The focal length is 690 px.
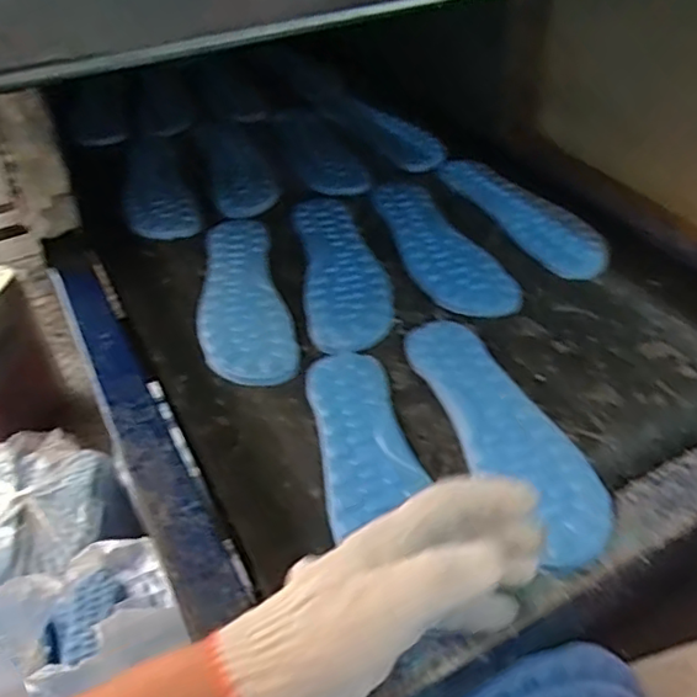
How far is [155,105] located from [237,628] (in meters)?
0.80

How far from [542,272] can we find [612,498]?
29.0 centimetres

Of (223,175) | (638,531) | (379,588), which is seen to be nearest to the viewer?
(379,588)

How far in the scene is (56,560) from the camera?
1028mm

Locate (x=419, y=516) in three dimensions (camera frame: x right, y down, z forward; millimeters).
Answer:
(31, 74, 305)

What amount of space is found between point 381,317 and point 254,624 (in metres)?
0.38

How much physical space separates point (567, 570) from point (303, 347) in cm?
28.5

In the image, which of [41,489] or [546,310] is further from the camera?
[41,489]

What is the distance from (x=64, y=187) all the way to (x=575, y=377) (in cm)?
49.4

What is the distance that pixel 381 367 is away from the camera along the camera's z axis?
0.59m

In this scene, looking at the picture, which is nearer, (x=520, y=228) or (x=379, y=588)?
(x=379, y=588)

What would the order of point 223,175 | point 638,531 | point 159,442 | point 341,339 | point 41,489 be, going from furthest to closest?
1. point 41,489
2. point 223,175
3. point 341,339
4. point 159,442
5. point 638,531

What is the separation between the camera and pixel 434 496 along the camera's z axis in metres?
0.31

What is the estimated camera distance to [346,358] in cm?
59.1

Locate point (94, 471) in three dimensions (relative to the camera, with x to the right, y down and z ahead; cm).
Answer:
(-41.6, 20.1, 112.9)

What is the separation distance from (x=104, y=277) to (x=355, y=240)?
26.5 centimetres

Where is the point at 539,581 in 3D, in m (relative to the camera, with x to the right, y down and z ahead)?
(0.118, 0.144, 0.426)

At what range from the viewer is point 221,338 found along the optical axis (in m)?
0.62

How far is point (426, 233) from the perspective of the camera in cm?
73.0

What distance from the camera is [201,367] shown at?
0.60m

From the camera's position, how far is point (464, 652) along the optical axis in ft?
1.31

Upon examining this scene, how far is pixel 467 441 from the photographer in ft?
1.69

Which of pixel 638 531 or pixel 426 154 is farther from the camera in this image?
pixel 426 154
